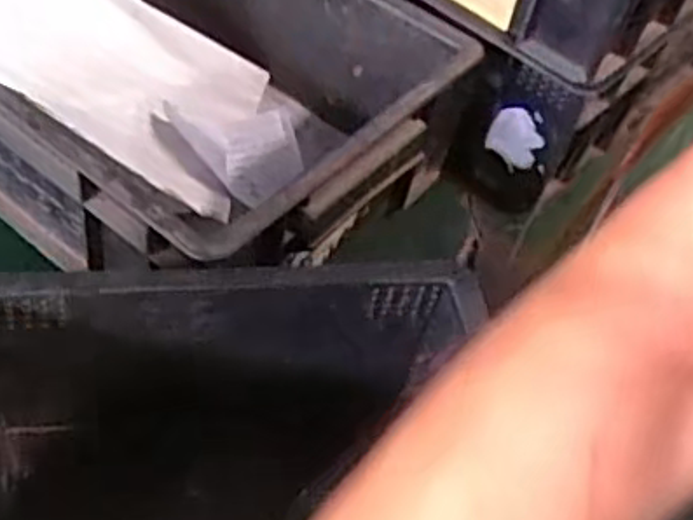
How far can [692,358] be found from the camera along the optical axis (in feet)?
0.88

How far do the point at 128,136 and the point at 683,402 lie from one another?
0.43 meters

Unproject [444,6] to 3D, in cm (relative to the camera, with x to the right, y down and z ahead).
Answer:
(6.1, -16.1, 62.8)

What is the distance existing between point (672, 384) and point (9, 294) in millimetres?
285

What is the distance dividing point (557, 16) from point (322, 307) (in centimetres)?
23.9

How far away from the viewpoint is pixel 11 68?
1.925 ft

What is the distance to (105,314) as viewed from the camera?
447 millimetres

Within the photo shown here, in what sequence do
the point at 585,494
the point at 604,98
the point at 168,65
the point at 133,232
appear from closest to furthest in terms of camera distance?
the point at 585,494
the point at 133,232
the point at 604,98
the point at 168,65

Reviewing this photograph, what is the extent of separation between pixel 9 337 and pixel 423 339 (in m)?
0.21

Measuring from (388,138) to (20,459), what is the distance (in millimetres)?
261

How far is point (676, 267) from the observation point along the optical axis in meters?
0.27

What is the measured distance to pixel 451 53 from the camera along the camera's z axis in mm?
609

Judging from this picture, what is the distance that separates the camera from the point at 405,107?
0.55 m

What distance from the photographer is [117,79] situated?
640 mm

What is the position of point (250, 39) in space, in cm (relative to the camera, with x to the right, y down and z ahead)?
(-6.9, -15.8, 69.7)

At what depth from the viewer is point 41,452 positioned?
1.622 ft

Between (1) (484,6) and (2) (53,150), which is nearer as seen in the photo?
(2) (53,150)

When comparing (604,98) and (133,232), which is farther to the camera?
(604,98)

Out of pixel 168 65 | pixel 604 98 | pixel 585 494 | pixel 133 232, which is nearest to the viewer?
pixel 585 494

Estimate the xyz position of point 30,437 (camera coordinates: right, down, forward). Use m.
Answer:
(-0.166, 0.093, 0.498)

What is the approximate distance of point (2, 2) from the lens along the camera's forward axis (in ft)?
1.98

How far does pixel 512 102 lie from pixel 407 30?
84mm
